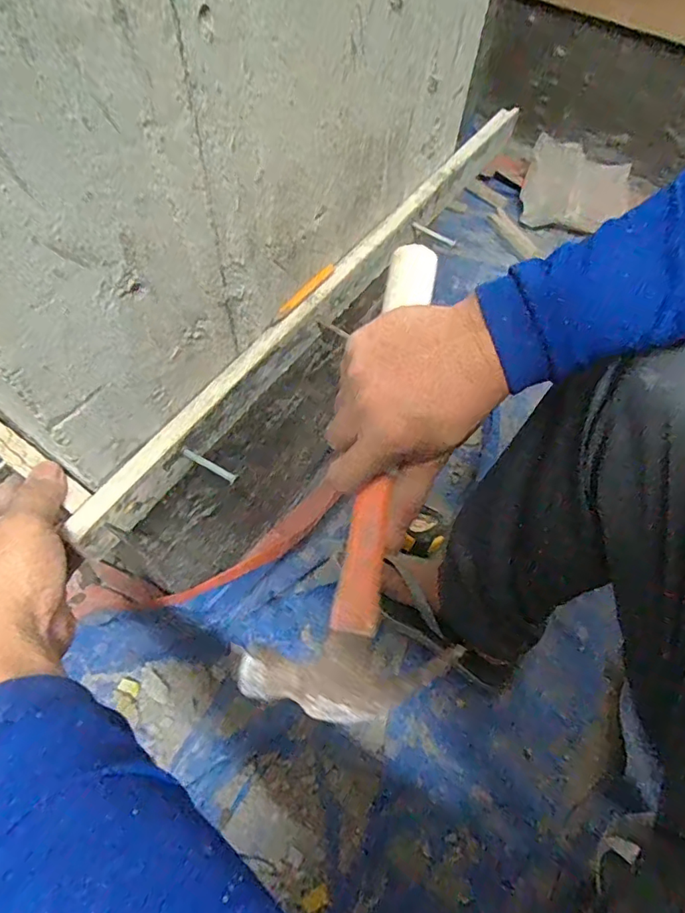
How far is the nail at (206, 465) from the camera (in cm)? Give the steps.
Opposite edges: (180, 450), (236, 480)
True size across the line of sight ~ 4.4 cm
Size in the image = sqrt((236 - 180)**2 + (480 - 450)**2) = 64 px
Focal length ~ 520 px
Distance = focal length * true size / size in the image = 520 * 4.4 / 64 = 35.8 cm
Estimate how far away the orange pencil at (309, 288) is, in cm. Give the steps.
Opposite edges: (277, 317), (334, 265)
True size across the line of sight ~ 6.3 cm
Size in the image = sqrt((334 - 277)**2 + (317 - 265)**2) = 77 px
Distance = focal length * true size / size in the image = 520 * 6.3 / 77 = 42.5 cm
